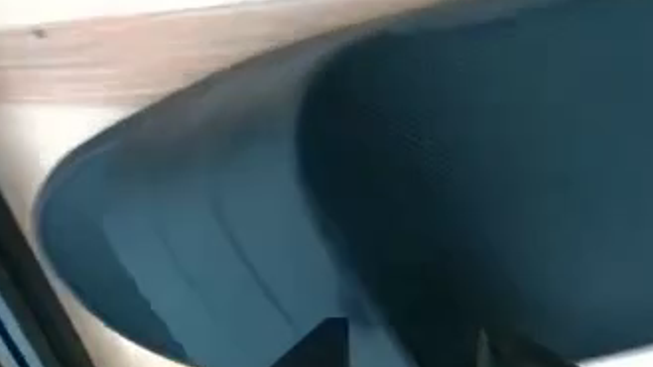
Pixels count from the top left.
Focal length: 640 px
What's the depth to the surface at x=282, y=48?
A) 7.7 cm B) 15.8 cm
B

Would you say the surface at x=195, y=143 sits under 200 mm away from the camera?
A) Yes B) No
A

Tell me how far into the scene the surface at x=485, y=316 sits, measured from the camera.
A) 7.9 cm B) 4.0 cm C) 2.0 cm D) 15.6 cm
D

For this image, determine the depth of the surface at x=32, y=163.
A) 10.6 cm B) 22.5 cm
B

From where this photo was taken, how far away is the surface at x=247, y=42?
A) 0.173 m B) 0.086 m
A

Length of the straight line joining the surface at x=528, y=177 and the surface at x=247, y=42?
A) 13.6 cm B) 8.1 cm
B

